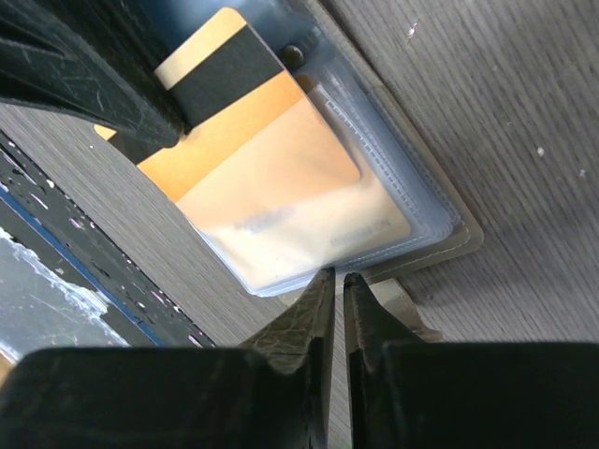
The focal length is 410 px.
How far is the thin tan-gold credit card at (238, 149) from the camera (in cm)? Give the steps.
Real span ≈ 5.4 cm
Endpoints: (161, 64), (288, 205)
Span in the image = √((288 − 161)² + (205 − 64)²) = 190 px
Depth = focal length × real span / span in the image = 410 × 5.4 / 190 = 11.7 cm
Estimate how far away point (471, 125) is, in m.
0.108
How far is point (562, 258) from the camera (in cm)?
12.0
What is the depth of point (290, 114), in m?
0.113
